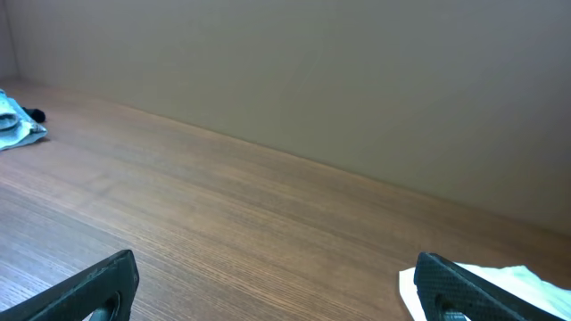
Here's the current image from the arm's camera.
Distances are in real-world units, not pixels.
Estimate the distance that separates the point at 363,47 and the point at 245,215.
roughly 361 mm

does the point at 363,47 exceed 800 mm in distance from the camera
no

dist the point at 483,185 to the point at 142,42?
Somewhere around 785 mm.

